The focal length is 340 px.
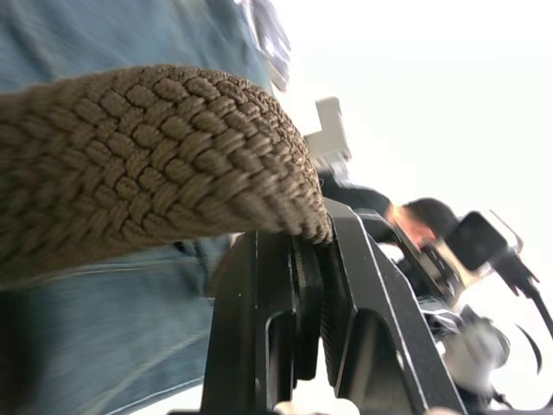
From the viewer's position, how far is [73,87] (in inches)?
2.50

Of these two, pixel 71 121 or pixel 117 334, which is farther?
pixel 117 334

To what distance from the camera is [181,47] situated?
28.1cm

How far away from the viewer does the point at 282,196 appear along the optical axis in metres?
0.061

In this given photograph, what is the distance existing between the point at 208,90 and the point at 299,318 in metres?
0.045

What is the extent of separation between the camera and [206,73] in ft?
0.210

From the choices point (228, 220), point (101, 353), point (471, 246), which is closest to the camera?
point (228, 220)

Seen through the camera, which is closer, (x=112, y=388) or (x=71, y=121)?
(x=71, y=121)

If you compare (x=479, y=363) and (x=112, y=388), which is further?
(x=479, y=363)

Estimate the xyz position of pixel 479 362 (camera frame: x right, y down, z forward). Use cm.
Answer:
(17.1, 13.2, 28.1)

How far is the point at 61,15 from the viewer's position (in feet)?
0.533

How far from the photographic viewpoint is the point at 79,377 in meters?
0.131

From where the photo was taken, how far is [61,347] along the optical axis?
0.127 m

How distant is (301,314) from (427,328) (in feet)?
0.073

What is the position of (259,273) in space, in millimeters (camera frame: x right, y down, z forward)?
(-3, 13, 65)

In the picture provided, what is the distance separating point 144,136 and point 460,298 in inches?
10.49

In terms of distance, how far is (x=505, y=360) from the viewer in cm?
27.9

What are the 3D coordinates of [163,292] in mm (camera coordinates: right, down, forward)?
(-59, 47, 182)

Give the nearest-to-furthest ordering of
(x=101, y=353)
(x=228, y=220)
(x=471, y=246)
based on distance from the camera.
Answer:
(x=228, y=220), (x=101, y=353), (x=471, y=246)

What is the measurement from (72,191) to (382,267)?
0.059m

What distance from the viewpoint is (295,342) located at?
64 mm

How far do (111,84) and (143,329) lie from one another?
0.137m

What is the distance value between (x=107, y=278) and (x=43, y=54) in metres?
0.100
